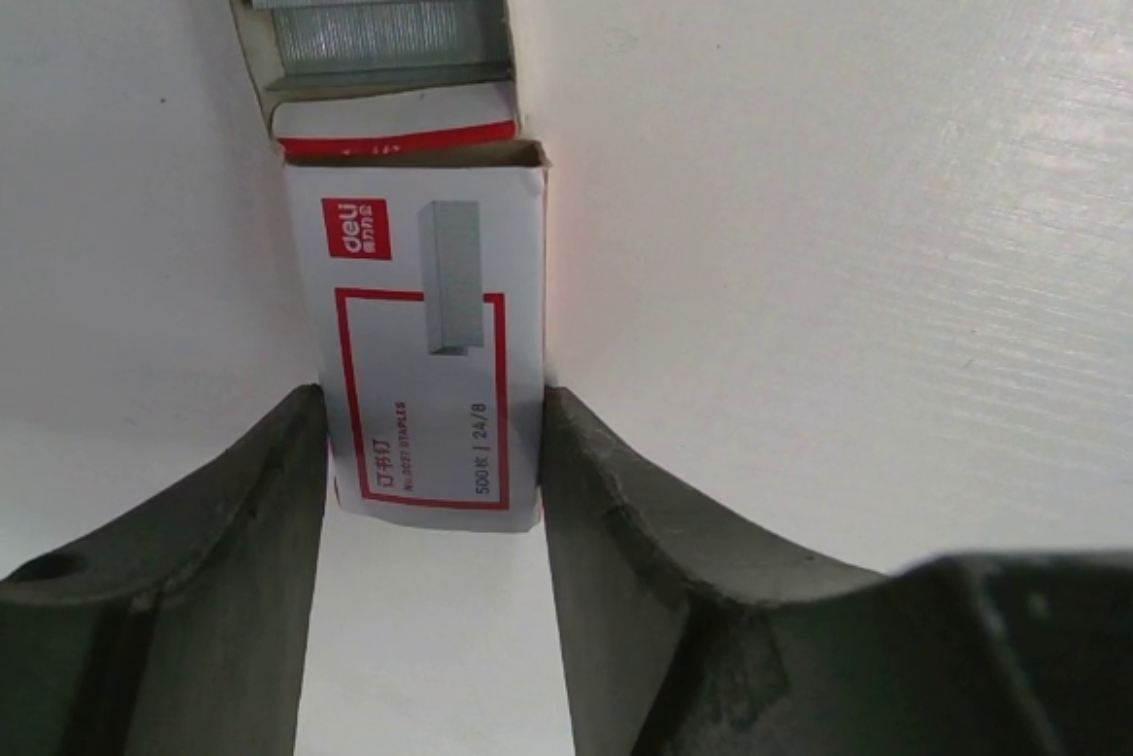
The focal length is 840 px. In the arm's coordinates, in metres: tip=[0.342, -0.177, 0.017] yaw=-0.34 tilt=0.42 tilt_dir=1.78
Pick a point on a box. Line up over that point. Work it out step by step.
Box: at (416, 205)
Where the gripper would land: (432, 405)
Error right in the image ≈ -0.001 m
Error up in the image ≈ 0.041 m
Image right, in the arm's axes = (cos(yaw), sin(yaw)) = (cos(-0.34), sin(-0.34)) = (0.943, -0.333)
Image up, in the arm's axes = (-sin(yaw), cos(yaw)) = (0.333, 0.943)
Move = error right × image right + error up × image up = -0.001 × (0.943, -0.333) + 0.041 × (0.333, 0.943) = (0.013, 0.039) m
Goal = tip + move = (0.342, -0.177) + (0.013, 0.039) = (0.355, -0.138) m
Distance to move = √(0.013² + 0.039²) = 0.041 m
Lined up before moving (within 0.02 m)? 0.041 ≥ 0.02, so no
